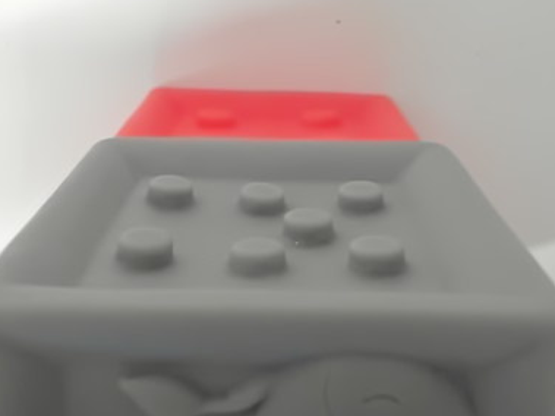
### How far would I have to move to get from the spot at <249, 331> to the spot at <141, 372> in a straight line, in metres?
0.011

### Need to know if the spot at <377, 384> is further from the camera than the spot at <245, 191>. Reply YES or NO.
NO

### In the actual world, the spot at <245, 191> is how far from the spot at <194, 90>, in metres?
0.078

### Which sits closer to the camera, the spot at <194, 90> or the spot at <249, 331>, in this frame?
spot at <249, 331>

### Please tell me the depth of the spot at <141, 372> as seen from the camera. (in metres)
0.070

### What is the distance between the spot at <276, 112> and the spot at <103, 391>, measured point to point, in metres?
0.090

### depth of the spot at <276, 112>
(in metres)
0.152

